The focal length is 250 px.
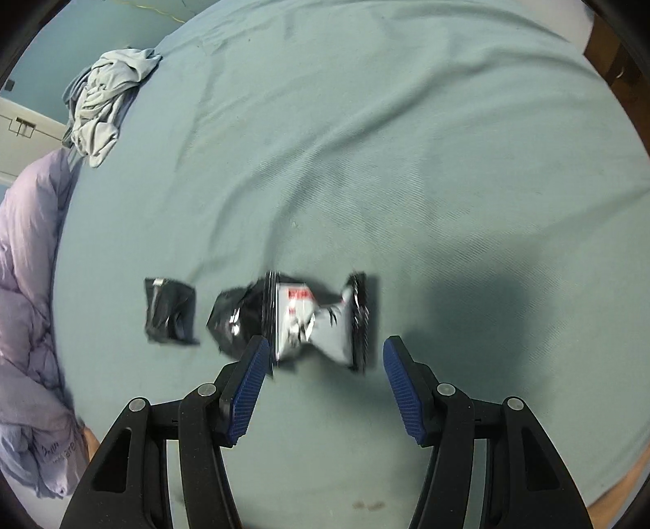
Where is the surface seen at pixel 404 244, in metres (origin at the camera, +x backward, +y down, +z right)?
(-0.164, -0.013, 0.053)

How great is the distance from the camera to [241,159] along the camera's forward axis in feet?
0.719

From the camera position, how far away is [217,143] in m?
0.235

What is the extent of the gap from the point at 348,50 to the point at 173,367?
387 mm

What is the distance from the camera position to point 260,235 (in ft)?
0.647

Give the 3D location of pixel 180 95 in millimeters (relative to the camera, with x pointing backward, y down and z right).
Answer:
(-296, -276, -237)

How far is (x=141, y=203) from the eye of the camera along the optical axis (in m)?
0.262

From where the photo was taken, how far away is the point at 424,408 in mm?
70

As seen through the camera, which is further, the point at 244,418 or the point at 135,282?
the point at 135,282

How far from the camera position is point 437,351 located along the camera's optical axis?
14.4 centimetres

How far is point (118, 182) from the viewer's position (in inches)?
11.86

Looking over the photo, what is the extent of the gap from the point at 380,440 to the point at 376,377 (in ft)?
0.165

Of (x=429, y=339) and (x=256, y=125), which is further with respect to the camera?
(x=256, y=125)

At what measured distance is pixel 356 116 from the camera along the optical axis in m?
0.193

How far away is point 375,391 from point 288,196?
0.518 ft

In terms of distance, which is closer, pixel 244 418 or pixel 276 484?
pixel 244 418

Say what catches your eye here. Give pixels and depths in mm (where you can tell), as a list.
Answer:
- crumpled grey garment (105, 109)
- lilac quilt (27, 285)
- small black snack packet (170, 312): 195 mm
- pale blue bed sheet (408, 142): 176 mm

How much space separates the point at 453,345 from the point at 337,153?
0.165 metres
